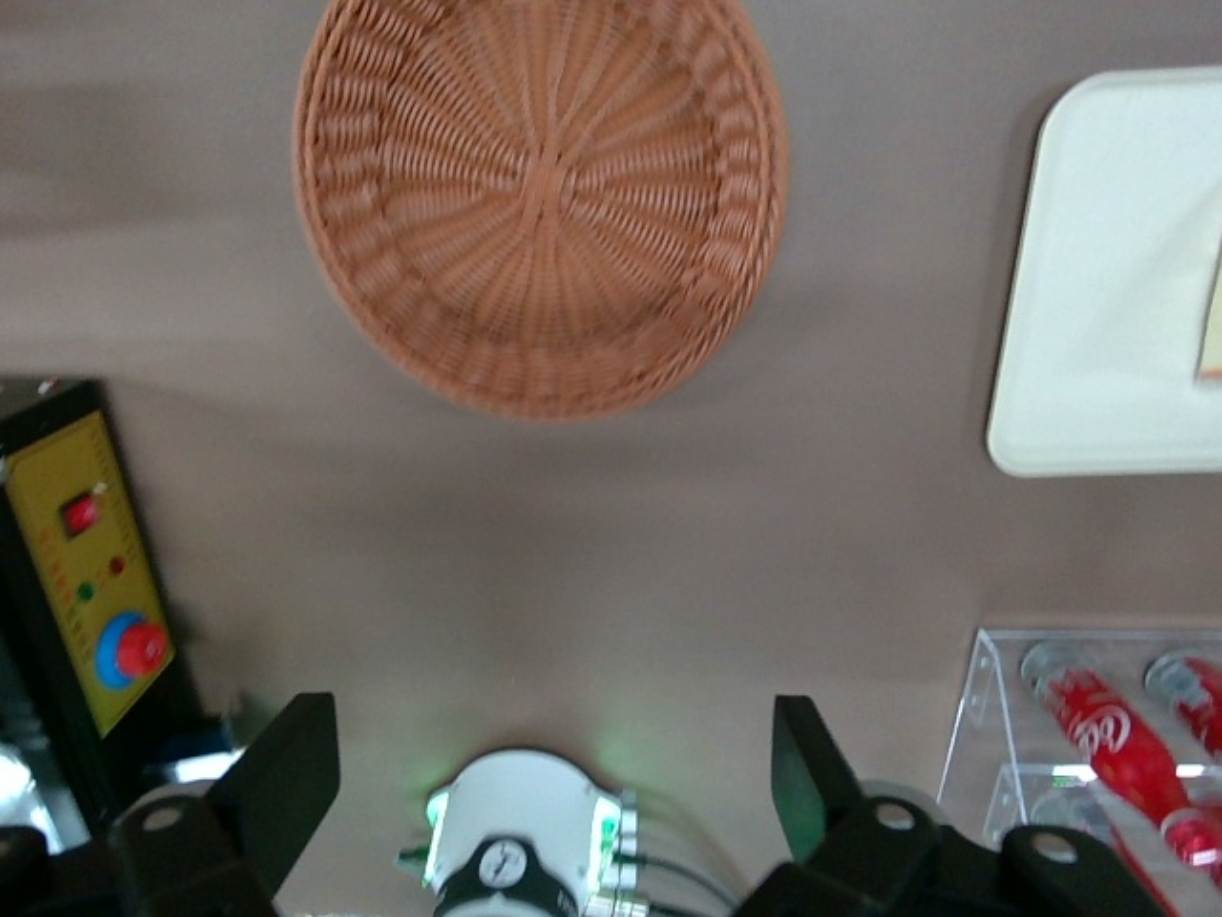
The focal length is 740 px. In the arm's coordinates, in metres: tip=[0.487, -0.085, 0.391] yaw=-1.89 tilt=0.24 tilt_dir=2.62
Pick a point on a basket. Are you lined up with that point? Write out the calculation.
Basket: at (541, 182)
Spot straight below the gripper: (620, 331)
Offset right in the image ≈ -0.050 m
Offset up in the image ≈ 0.097 m
Image right, in the arm's axes = (cos(yaw), sin(yaw)) = (cos(-1.89), sin(-1.89)) = (-0.314, -0.949)
Image up, in the arm's axes = (-sin(yaw), cos(yaw)) = (0.949, -0.314)
Move = offset right × image right + offset up × image up = -0.050 × (-0.314, -0.949) + 0.097 × (0.949, -0.314) = (0.108, 0.017) m
New position = tip + move = (0.487, -0.085) + (0.108, 0.017) = (0.595, -0.068) m
Distance to move = √(0.108² + 0.017²) = 0.109 m
Lined up (within 0.02 m)? 0.109 ≥ 0.02, so no
